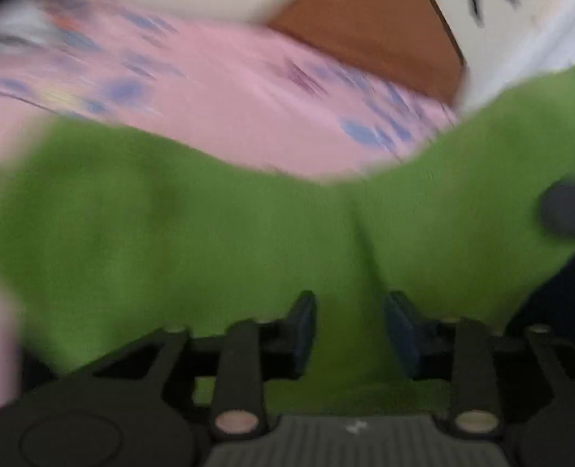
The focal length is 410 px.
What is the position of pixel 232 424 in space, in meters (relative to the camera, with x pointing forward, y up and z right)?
(0.063, -0.032, -0.010)

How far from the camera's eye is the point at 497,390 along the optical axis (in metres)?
0.064

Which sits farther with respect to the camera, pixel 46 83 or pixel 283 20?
pixel 283 20

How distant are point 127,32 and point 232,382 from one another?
37.2 centimetres

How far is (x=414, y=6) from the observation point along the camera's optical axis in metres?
0.486

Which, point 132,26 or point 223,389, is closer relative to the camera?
point 223,389

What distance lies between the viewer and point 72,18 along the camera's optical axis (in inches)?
12.21

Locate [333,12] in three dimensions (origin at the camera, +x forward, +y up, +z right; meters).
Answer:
(0.469, 0.285, 0.052)

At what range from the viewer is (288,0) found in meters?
0.452

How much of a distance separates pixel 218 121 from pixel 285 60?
18.7 centimetres

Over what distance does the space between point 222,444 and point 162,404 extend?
1.6 centimetres

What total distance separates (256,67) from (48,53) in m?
0.215

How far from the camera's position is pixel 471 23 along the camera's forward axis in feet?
1.811

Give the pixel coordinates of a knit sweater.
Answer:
[236,224]

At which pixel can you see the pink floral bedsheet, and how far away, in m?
[210,87], 0.331 m

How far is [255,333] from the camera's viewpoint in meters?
0.097

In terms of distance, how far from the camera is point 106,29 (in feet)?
1.073

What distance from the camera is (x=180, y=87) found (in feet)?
1.011

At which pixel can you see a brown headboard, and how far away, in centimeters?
(378, 12), 48.1 centimeters
